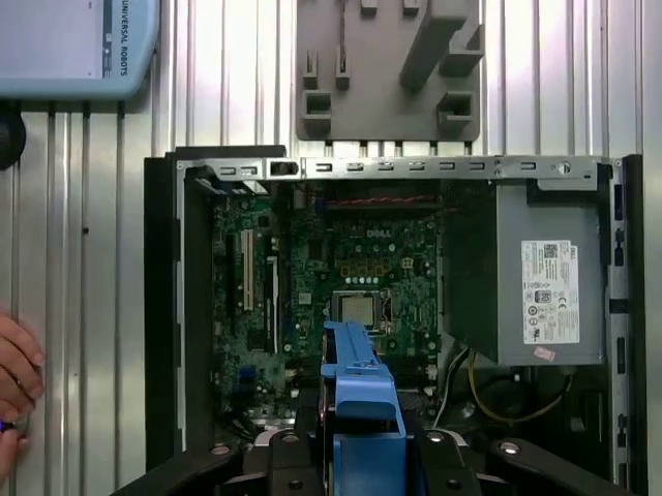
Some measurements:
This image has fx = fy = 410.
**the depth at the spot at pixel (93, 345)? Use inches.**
18.3 in.

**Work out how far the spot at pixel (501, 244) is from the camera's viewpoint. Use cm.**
Depth: 31.0 cm.

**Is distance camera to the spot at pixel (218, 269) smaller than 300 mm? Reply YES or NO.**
NO

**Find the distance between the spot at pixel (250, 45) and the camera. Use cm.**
Depth: 47.1 cm.

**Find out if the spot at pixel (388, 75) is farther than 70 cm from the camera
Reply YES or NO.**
NO

